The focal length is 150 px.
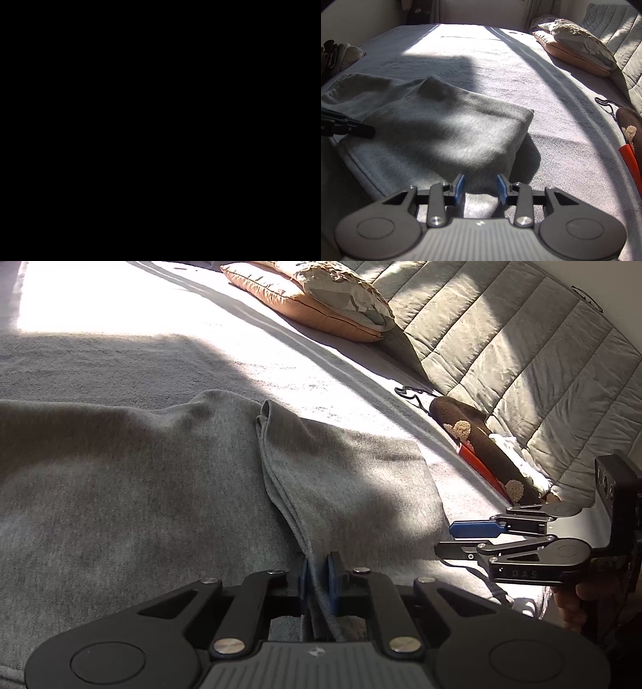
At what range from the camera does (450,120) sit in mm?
205

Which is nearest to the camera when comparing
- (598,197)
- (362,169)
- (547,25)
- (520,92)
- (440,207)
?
(440,207)

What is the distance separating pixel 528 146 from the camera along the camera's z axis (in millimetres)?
220

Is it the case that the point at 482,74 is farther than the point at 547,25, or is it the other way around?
the point at 547,25

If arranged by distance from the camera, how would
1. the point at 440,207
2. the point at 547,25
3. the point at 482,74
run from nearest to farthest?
the point at 440,207, the point at 482,74, the point at 547,25

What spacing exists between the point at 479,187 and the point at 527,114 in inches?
4.46

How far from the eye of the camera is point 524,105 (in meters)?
0.29

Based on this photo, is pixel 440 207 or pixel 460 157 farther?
pixel 460 157

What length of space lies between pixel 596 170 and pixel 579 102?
0.22 m

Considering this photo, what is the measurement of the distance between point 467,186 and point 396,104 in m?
0.18

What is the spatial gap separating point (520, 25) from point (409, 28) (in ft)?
5.46

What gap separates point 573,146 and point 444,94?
0.794 ft

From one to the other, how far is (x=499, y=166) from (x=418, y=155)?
99 millimetres

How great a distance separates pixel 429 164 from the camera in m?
0.16

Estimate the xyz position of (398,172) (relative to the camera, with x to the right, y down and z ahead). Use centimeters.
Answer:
(-9.6, 3.6, 15.1)

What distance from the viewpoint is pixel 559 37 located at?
1.644 ft

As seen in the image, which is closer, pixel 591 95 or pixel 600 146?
pixel 600 146

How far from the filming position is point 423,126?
0.19m

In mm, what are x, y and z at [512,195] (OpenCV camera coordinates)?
(20, 34, 88)

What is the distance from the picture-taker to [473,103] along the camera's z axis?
8.80 inches

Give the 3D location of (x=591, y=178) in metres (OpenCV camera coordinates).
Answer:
(0.178, 0.059, 0.186)

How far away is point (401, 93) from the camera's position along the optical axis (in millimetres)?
266

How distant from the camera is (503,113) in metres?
0.19
